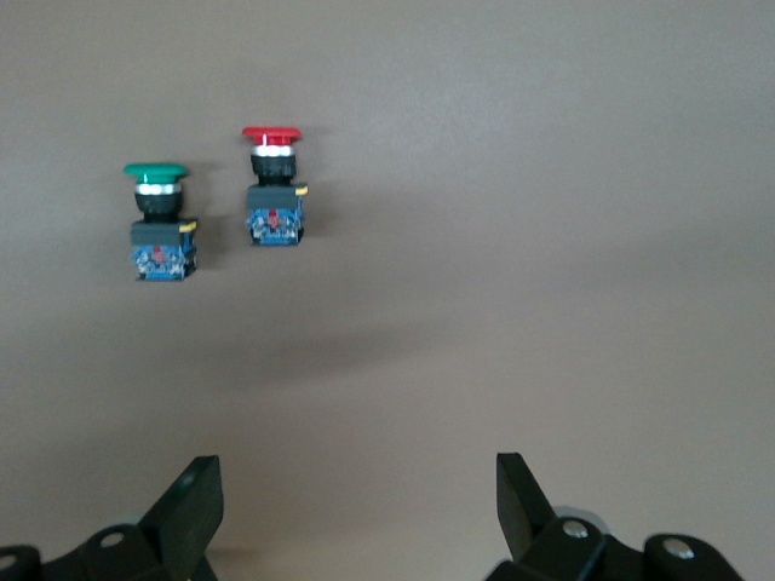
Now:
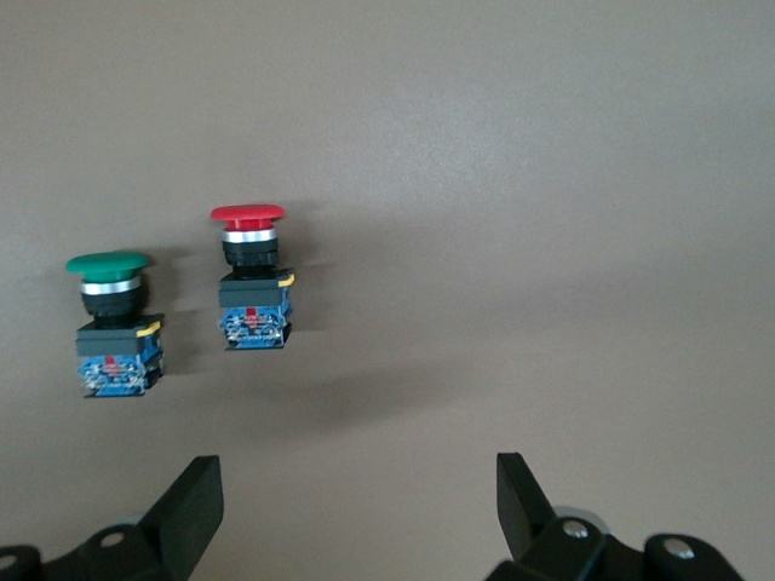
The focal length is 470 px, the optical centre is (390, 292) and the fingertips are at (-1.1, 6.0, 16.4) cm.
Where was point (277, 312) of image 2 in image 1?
[294, 215]
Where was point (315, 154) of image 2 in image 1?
[328, 87]
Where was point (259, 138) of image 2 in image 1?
[282, 71]
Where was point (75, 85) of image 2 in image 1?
[127, 17]
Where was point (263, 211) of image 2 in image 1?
[285, 130]
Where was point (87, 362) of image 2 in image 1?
[139, 250]
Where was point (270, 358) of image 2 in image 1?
[286, 256]
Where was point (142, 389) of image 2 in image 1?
[182, 275]
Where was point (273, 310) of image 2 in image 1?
[290, 213]
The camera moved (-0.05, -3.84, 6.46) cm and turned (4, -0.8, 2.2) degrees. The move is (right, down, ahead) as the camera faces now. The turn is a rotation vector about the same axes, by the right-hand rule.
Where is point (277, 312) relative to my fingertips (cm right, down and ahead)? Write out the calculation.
In image 1: (294, 215)
Lens distortion: small
With the camera's turn undone = (294, 215) rotated by (-4, 0.8, -2.2) degrees = (299, 252)
Disparity in y = 252 - 312 = -60 px
Pixels from centre = 252 - 292 = -40 px
Depth = (focal length × move down - pixels from centre × move ahead) / disparity = (470 × (-3.84) - (-40) × 6.46) / (-60) = (-1804.8 - (-258.4)) / (-60) = -1546.4 / (-60) = 25.8 cm
Right of the camera = (x - centre x) × depth / focal length = (277 - 390) × 25.8 / 470 = -6.2 cm
Down from the camera = (y - centre y) × depth / focal length = (312 - 292) × 25.8 / 470 = 1.1 cm
From the fingertips = (right, down, depth) - fingertips = (-6.2, 1.1, 25.8) - (-1.1, 6.0, 16.4) = (-5.1, -4.9, 9.4) cm
If I closed now, would that point be between the fingertips? no
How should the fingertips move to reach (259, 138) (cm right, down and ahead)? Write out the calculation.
In image 1: (282, 71)
Lens distortion: small
With the camera's turn undone = (282, 71) rotated by (-4, 0.8, -2.2) degrees = (284, 114)
Disparity in x = 284 - 259 = 25 px
Pixels from centre = 284 - 390 = -106 px
Depth = (focal length × move right - pixels from centre × move ahead) / disparity = (470 × (-0.05) - (-106) × 6.46) / 25 = (-23.5 - (-684.76)) / 25 = 661.26 / 25 = 26.5 cm
Right of the camera = (x - centre x) × depth / focal length = (259 - 390) × 26.5 / 470 = -7.4 cm
Down from the camera = (y - centre y) × depth / focal length = (138 - 292) × 26.5 / 470 = -8.7 cm
From the fingertips = (right, down, depth) - fingertips = (-7.4, -8.7, 26.5) - (-1.1, 6.0, 16.4) = (-6.3, -14.7, 10.1) cm
If I closed now, would that point be between the fingertips? no
